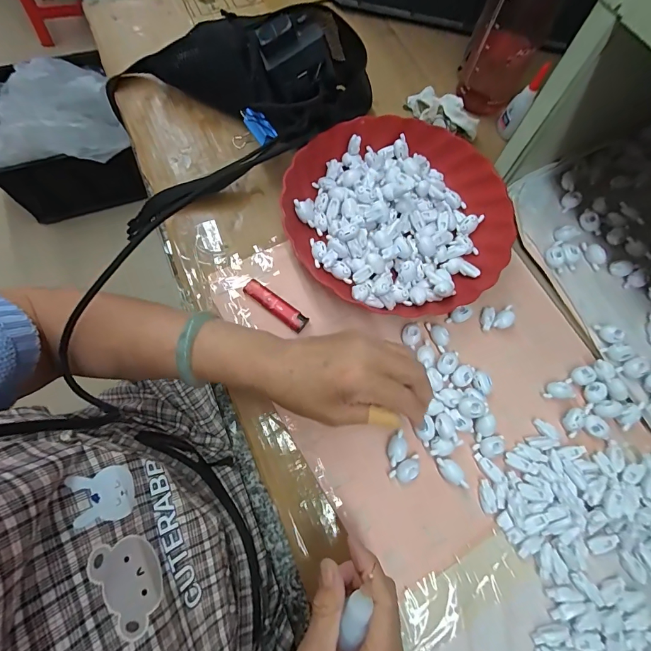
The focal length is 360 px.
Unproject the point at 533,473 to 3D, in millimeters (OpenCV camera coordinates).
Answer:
(196, 139, 342)

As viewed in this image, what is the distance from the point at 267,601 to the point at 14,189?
139.0 cm

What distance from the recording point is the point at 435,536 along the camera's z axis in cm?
32.2

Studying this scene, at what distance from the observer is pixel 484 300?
1.349 ft

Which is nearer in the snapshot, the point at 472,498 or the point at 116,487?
the point at 116,487

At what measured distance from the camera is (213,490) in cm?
36.9

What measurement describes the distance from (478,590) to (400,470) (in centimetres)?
11.5

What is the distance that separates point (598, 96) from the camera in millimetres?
345

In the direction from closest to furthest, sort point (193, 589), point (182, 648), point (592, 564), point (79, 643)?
point (79, 643), point (182, 648), point (193, 589), point (592, 564)

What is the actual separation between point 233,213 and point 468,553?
423 mm

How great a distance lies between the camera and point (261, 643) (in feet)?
1.161

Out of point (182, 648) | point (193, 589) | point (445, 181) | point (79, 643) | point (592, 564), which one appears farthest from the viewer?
point (445, 181)

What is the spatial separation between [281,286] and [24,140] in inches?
39.63

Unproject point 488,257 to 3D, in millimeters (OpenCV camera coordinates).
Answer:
(182, -76, 406)

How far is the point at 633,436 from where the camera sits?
37.1 centimetres

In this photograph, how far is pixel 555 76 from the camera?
31.4cm

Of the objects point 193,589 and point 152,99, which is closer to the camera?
point 193,589

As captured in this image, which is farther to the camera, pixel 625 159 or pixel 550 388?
pixel 625 159

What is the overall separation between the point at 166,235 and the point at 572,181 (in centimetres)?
49.3

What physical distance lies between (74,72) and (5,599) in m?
1.324

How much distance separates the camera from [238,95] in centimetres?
45.6

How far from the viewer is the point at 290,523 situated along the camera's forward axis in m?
0.326

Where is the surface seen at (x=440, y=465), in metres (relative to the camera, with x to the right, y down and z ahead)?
(0.106, 0.129, 0.335)
